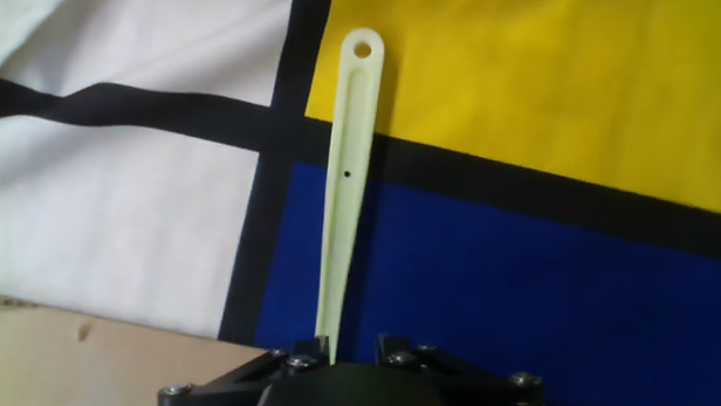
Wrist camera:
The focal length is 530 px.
Prompt: camera to the handle at (x=347, y=169) distance pls
In mm, please. Reply in plain English.
Response: It's about 299 millimetres away.

Prompt: What's the distance to point (x=560, y=228) from the camera position in mm? Reply in plain English.
Response: It's roughly 302 millimetres from the lens.

Prompt: What distance is there between the handle at (x=347, y=169) and point (x=699, y=246) in mm? Reply in plain English.
Response: The distance is about 204 millimetres.

Prompt: Could you estimate how far point (x=225, y=31) is from the camera in mm? Reply in plain English.
Response: 293 millimetres.

